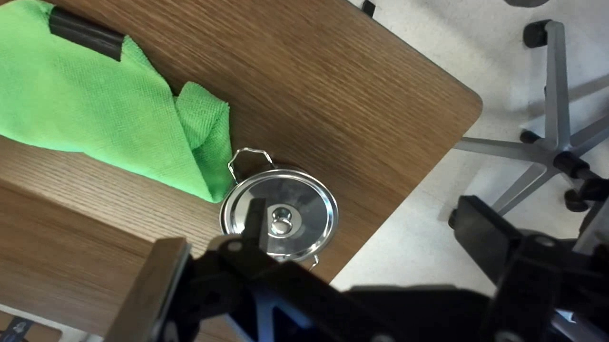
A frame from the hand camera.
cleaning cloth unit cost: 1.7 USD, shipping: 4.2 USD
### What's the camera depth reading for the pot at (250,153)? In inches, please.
12.1 inches

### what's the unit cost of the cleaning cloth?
The cleaning cloth costs 1.7 USD per unit.

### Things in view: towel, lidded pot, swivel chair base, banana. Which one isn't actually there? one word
banana

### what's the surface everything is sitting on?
brown wood-grain tabletop

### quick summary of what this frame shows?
A wrist or gripper camera looks down at a wooden table with a green cloth and a small lidded metal pot, with a wheeled chair base on the floor beside it.

